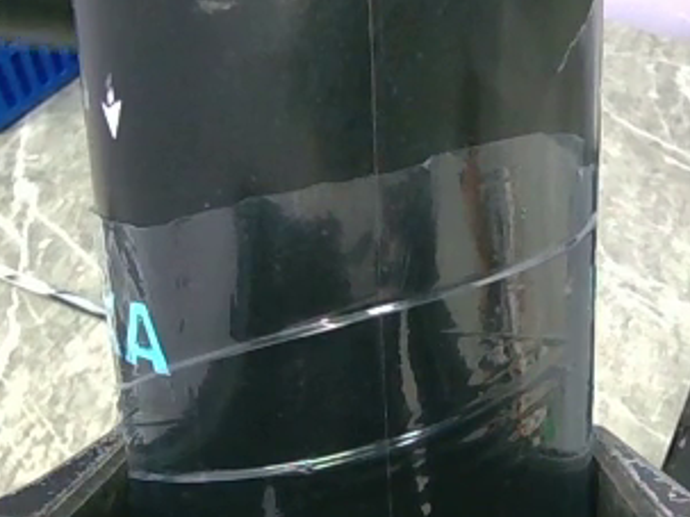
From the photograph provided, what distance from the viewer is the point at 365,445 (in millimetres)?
95

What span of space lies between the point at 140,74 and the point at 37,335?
0.454 meters

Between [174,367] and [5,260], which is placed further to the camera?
[5,260]

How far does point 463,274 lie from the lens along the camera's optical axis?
94mm

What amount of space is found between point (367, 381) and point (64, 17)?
242 millimetres

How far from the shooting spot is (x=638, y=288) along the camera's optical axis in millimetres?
522

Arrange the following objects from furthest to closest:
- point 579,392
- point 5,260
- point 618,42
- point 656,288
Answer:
point 618,42 → point 5,260 → point 656,288 → point 579,392

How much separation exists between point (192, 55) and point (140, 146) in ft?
0.039

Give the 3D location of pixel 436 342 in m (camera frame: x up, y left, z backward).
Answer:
(-0.009, -0.010, -0.094)

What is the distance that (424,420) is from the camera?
0.095 metres

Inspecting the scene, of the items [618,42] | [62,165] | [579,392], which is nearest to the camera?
[579,392]

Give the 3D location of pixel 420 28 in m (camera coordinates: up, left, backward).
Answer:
(0.022, -0.007, -0.087)

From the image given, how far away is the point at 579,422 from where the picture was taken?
0.362ft

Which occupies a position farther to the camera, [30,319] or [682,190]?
[682,190]

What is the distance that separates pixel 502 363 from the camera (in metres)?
0.098

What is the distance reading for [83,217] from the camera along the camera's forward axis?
1.907 ft

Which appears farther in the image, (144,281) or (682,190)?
(682,190)

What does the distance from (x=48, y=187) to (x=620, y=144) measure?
384 mm

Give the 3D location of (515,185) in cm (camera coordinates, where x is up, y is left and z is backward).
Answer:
(0.8, -1.8, -9.5)

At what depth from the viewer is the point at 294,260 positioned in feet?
0.299

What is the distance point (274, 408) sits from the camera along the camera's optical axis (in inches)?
3.73

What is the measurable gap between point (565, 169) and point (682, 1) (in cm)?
68.8
